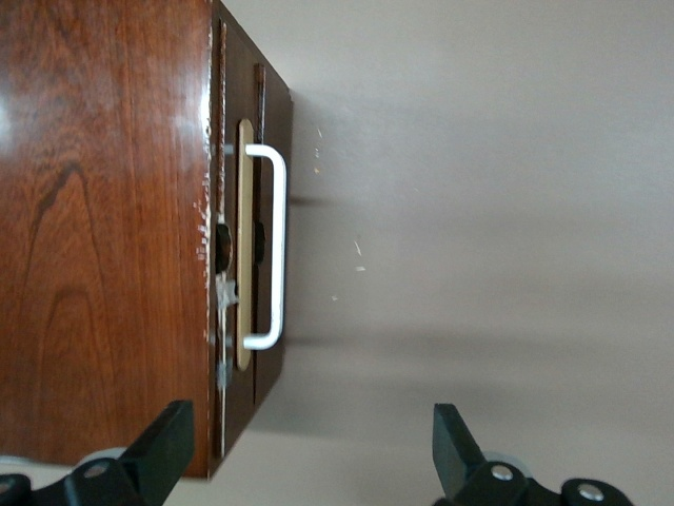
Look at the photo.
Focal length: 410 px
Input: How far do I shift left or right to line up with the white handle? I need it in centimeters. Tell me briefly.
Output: Should be 5.8 centimeters to the left.
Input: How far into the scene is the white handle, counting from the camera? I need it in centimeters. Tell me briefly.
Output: Looks like 33.1 centimeters.
